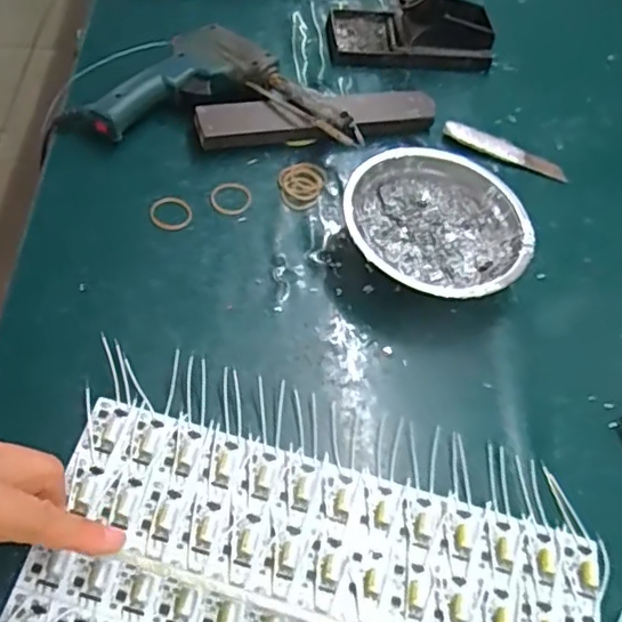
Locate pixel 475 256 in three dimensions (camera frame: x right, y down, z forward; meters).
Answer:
(0.116, -0.040, 0.471)

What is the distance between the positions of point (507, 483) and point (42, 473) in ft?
0.841

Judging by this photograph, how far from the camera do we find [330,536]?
364 millimetres

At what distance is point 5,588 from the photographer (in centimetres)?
32.7

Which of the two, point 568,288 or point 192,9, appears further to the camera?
point 192,9

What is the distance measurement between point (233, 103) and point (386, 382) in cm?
25.5

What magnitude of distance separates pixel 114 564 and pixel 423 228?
0.303 metres

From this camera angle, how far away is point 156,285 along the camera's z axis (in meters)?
0.435

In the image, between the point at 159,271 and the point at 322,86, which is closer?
the point at 159,271

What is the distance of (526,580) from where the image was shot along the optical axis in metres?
0.370

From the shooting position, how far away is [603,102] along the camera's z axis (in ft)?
1.950

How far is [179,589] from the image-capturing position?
0.338m

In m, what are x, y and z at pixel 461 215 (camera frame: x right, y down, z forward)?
(0.113, -0.073, 0.496)

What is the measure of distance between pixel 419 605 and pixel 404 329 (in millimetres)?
166

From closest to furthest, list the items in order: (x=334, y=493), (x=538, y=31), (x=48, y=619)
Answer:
(x=48, y=619) → (x=334, y=493) → (x=538, y=31)

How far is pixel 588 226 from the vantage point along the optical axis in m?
0.519

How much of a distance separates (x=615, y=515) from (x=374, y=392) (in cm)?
14.8

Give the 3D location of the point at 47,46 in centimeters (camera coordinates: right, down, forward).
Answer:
(-66.1, -66.4, 153.1)

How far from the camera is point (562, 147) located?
1.846ft

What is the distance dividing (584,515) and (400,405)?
11.7 centimetres

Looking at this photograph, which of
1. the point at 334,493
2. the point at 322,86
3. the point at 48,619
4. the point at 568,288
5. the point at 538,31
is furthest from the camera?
the point at 538,31

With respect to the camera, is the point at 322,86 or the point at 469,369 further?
the point at 322,86

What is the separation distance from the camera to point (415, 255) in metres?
0.472
